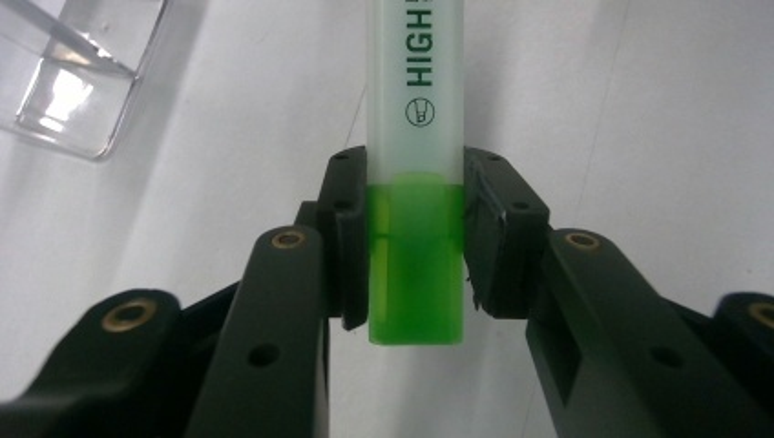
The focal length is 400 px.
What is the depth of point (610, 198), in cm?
14.3
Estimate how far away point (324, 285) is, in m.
0.071
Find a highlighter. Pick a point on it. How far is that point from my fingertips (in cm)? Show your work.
Where the fingertips would meet: at (404, 202), depth ≈ 10.8 cm
Highlighter: at (417, 183), depth ≈ 8.9 cm
Ahead = object depth − fingertip depth = 8.9 − 10.8 = -1.9 cm
Right of the fingertips ≈ 0.2 cm
Down from the fingertips ≈ -0.3 cm
Total distance = √(ahead² + right² + down²) = √((-1.9)² + 0.2² + (-0.3)²) = 1.9 cm
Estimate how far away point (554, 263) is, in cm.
7.5
